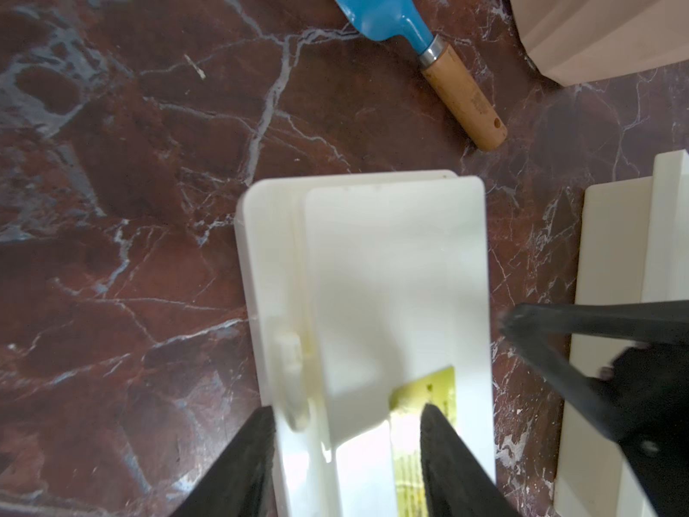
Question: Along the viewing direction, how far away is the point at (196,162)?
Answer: approximately 14.8 cm

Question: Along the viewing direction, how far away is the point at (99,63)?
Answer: approximately 12.9 cm

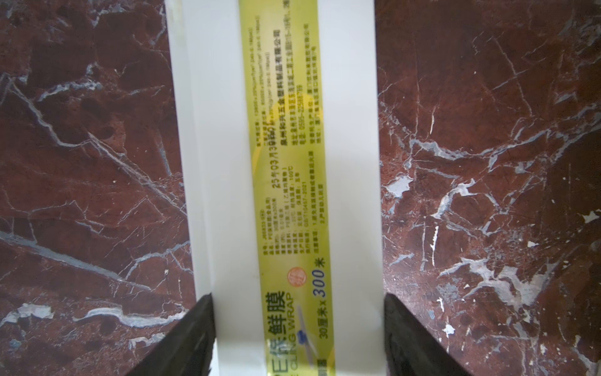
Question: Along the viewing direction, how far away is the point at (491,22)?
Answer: approximately 16.2 cm

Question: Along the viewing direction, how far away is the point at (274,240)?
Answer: approximately 8.5 cm

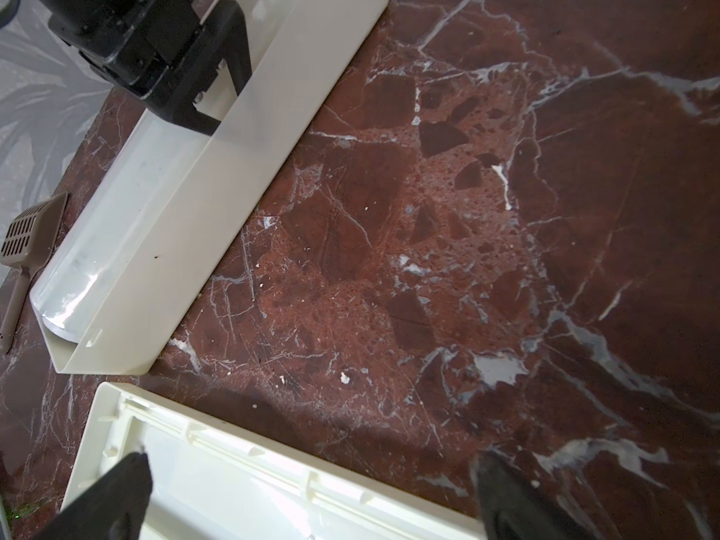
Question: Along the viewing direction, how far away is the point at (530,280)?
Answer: approximately 17.5 cm

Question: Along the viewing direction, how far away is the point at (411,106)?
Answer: approximately 22.9 cm

